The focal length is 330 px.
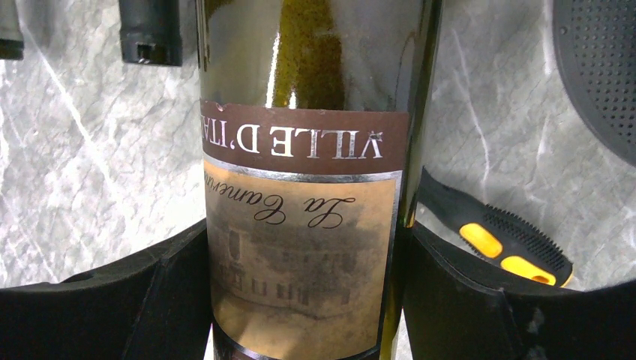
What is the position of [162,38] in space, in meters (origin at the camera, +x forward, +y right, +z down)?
(0.162, -0.081, -0.070)

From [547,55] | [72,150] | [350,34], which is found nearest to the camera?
[350,34]

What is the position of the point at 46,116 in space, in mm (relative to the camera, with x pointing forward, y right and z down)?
(213, -183, -41)

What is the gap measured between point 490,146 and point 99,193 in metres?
0.25

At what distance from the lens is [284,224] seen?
0.270 feet

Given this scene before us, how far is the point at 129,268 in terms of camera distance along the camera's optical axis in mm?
81

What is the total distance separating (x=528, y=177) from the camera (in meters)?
0.19

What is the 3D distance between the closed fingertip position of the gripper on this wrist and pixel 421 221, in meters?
0.08

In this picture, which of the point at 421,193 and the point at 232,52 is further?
the point at 421,193

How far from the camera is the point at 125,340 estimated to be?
0.07 meters

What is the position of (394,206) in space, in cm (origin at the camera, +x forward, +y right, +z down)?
(8.9, 1.9, 0.8)

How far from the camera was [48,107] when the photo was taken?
0.21 meters

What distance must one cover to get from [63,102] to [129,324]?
207 millimetres

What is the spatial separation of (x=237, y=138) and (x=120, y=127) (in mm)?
170

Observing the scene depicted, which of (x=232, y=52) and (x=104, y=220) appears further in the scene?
(x=104, y=220)

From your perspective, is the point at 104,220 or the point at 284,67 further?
the point at 104,220

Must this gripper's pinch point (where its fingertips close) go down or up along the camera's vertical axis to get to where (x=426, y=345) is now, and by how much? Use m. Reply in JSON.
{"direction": "down", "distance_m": 0.030}

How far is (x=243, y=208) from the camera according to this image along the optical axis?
0.09 meters

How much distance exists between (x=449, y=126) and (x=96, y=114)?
0.727ft

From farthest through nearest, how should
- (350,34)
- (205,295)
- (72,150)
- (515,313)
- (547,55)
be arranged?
(72,150) > (547,55) > (205,295) > (350,34) > (515,313)

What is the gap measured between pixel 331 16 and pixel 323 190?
0.131 ft

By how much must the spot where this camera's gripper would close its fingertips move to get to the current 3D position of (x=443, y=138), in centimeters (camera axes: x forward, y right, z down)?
(4.0, 7.5, -4.2)

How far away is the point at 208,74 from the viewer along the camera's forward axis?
3.34 inches

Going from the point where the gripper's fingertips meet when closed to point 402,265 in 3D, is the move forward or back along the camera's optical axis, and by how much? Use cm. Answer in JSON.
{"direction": "back", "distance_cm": 4.3}

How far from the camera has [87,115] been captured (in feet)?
0.69

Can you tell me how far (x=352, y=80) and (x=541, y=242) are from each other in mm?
152

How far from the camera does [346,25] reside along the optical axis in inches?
2.87
